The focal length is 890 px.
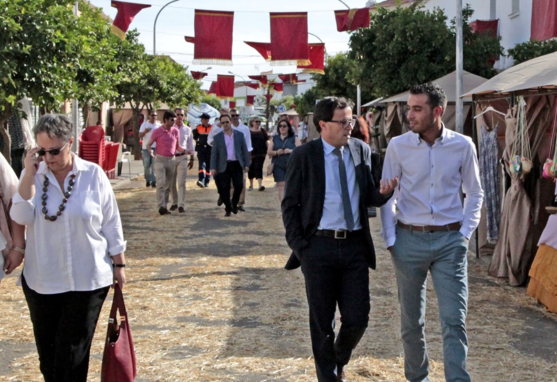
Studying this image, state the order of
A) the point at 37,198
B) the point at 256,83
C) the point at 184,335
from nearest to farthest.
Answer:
the point at 37,198
the point at 184,335
the point at 256,83

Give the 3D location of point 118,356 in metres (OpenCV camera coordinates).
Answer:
(-0.85, 0.87, 4.66)

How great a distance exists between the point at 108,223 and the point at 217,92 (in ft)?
148

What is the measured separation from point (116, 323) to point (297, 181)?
1.28 metres

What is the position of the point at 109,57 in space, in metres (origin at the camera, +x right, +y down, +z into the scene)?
(-3.64, -2.87, 19.04)

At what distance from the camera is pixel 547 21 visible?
60.0 ft

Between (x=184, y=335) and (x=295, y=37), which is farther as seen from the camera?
(x=295, y=37)

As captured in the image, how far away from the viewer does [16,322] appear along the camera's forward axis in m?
7.55

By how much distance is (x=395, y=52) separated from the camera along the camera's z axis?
77.0 feet

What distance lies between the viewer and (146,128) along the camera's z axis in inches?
801

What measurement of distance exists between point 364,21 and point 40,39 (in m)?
11.6

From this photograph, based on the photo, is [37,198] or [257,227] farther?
[257,227]

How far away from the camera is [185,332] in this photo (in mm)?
7314

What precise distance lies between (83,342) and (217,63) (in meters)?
16.1

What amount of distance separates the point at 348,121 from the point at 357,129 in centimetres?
96

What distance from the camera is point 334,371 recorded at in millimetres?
5059

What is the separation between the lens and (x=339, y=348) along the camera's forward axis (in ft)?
17.1

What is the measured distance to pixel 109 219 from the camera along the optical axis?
4.72 m

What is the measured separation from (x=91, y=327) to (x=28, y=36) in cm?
867

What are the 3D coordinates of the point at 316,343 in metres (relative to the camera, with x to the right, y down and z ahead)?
(0.21, 0.86, 5.05)

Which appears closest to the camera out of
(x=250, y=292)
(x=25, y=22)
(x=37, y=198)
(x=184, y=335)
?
(x=37, y=198)

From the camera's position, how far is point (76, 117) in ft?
67.1

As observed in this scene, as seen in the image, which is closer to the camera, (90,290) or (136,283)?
(90,290)
